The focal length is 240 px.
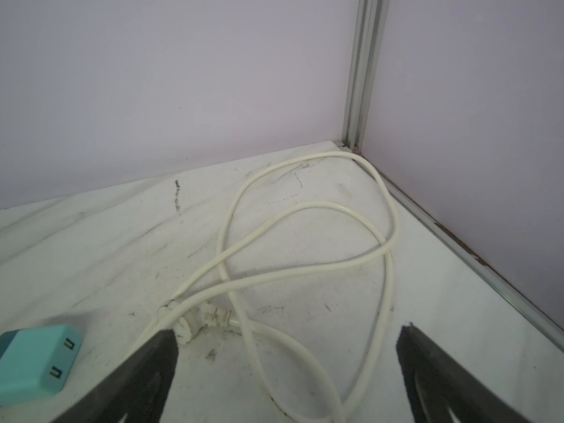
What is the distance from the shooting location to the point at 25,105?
295 millimetres

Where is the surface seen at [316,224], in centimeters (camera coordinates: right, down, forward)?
(4.2, 1.5, 29.2)

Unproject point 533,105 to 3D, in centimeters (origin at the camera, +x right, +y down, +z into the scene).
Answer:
(24.1, -9.5, 22.3)

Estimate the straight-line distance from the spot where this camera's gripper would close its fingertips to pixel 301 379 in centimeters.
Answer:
10.8

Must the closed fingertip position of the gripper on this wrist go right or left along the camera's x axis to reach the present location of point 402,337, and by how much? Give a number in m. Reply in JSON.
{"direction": "right", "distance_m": 0.048}

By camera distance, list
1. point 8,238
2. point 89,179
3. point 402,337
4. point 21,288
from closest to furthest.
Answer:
point 402,337 → point 21,288 → point 8,238 → point 89,179

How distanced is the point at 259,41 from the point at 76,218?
0.334 metres

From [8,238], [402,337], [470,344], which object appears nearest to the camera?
[402,337]

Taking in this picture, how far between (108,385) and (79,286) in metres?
0.226

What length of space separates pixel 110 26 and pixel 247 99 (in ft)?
0.607

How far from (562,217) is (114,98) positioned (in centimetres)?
52.4

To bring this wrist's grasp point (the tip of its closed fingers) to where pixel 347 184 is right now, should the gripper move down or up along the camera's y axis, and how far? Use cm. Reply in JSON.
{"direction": "up", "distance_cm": 8.4}

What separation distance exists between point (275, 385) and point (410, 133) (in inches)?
14.12

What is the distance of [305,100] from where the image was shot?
16.39 inches

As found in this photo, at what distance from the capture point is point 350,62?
0.405 m

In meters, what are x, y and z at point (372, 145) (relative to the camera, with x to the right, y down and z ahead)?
(0.172, -0.118, 0.446)

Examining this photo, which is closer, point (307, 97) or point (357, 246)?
point (357, 246)

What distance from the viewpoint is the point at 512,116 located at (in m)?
0.240

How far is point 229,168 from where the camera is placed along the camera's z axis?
0.385 m

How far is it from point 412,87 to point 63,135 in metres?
0.494

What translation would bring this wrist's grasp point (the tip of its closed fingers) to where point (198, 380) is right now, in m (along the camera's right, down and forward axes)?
(-0.061, 0.069, 0.084)

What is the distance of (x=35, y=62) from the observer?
27.7 centimetres

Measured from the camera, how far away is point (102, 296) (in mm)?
231

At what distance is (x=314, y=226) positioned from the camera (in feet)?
0.949

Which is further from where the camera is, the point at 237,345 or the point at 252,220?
the point at 252,220

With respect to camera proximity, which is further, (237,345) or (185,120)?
(185,120)

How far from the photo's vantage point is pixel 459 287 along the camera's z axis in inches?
9.00
